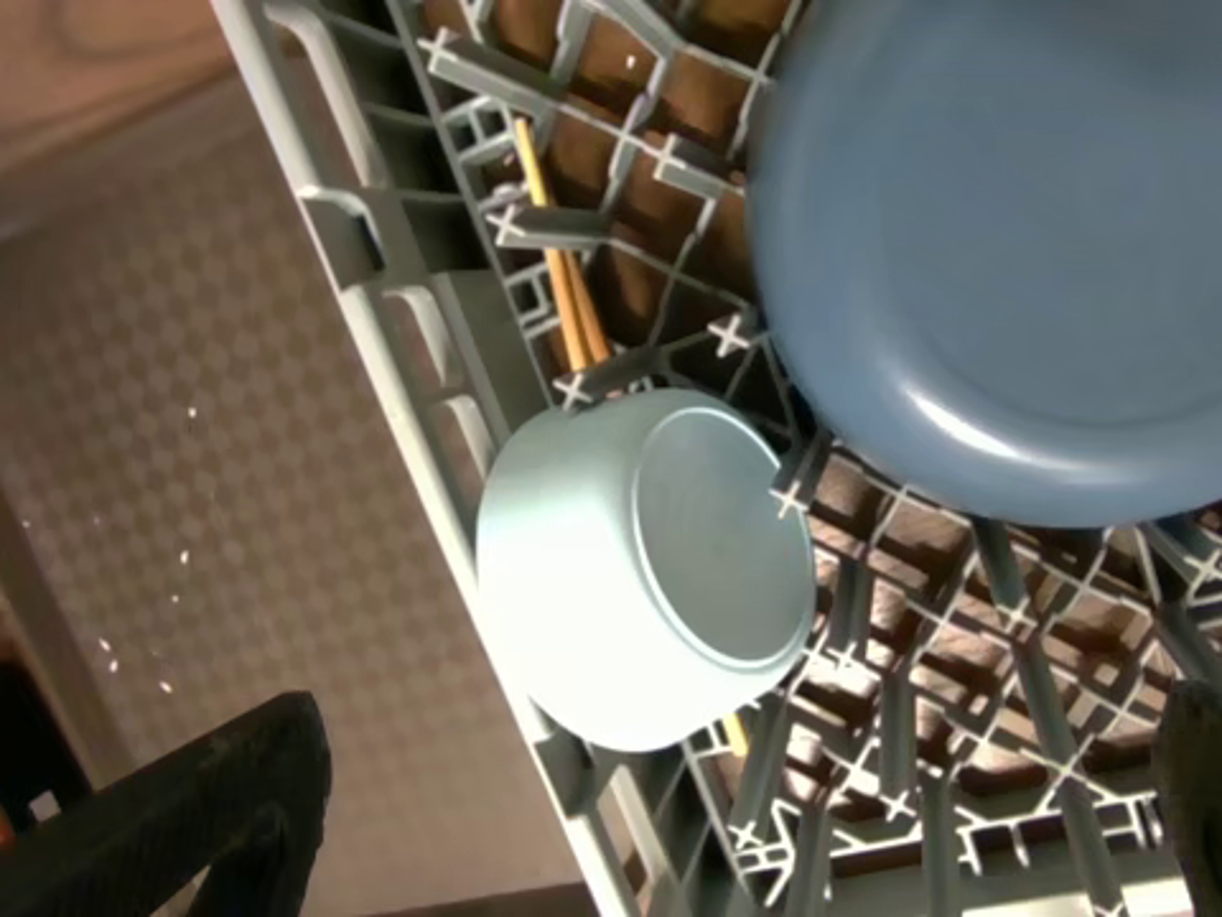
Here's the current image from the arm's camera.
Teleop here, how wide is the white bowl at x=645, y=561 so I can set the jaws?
Around 10.3 cm across.

